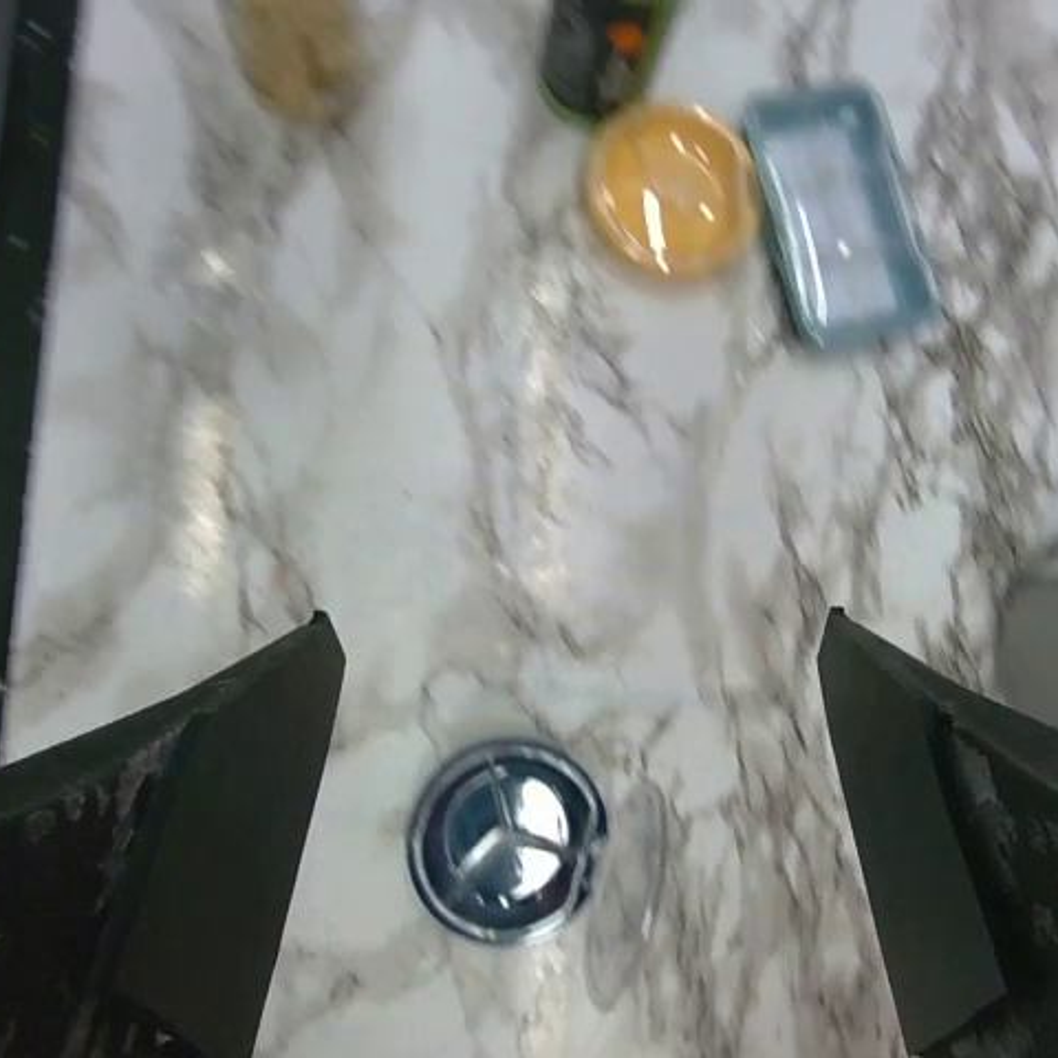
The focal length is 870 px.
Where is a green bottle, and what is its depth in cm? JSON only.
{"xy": [602, 42], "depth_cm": 31.8}
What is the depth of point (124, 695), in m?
0.313
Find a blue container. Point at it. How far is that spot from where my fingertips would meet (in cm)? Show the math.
Where the fingertips would meet: pixel (576, 648), depth ~ 14.9 cm
Blue container: pixel (849, 247), depth ~ 38.4 cm
Forward = object depth - fingertip depth = 38.4 - 14.9 = 23.5 cm
Right of the fingertips ~ 11.2 cm
Down from the fingertips ~ -14.7 cm
Distance = sqrt(forward**2 + right**2 + down**2) = sqrt(23.5**2 + 11.2**2 + (-14.7)**2) = 29.9 cm
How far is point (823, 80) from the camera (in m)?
0.400
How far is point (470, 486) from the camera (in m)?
0.347
